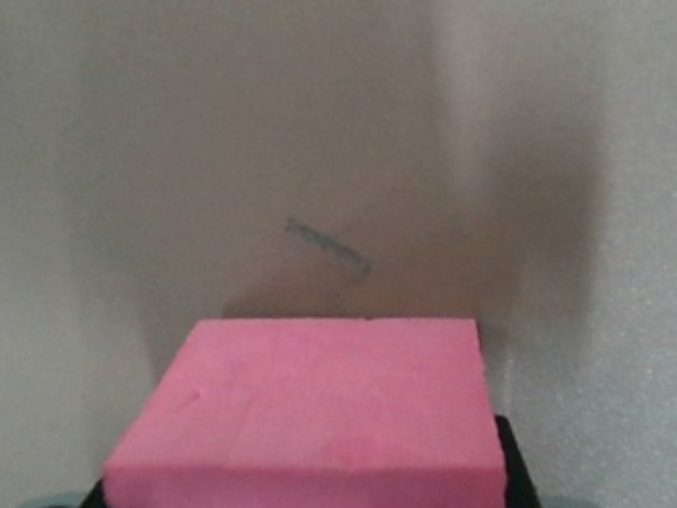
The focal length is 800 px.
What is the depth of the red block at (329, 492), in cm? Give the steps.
Actual size ≈ 5.7 cm
Opposite edges: (105, 492), (503, 492)
Apparent size = 503 − 105 = 398 px
Depth = focal length × actual size / apparent size = 800 × 5.7 / 398 = 11.5 cm
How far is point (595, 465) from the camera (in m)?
0.169
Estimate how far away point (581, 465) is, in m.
0.170
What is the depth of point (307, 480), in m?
0.113
